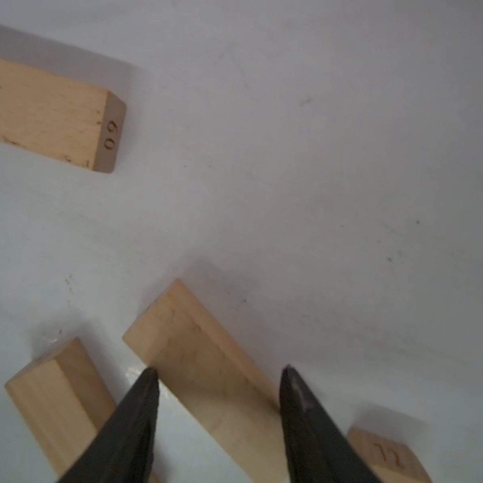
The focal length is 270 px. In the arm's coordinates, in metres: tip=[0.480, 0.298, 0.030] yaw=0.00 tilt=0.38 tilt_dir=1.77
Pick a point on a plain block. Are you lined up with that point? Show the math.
Plain block: pixel (204, 351)
Spot straight below the gripper: (215, 381)
Error right in the image ≈ -0.004 m
Error up in the image ≈ 0.010 m
Image right, in the arm's axes = (cos(yaw), sin(yaw)) = (cos(0.00), sin(0.00)) = (1.000, 0.000)
Image up, in the arm's axes = (-sin(yaw), cos(yaw)) = (0.000, 1.000)
Move = error right × image right + error up × image up = -0.004 × (1.000, 0.000) + 0.010 × (0.000, 1.000) = (-0.004, 0.010) m
New position = tip + move = (0.480, 0.298) + (-0.004, 0.010) = (0.476, 0.308) m
Distance to move = √((-0.004)² + 0.010²) = 0.011 m
Lined up (within 0.02 m)? 0.011 < 0.02, so yes
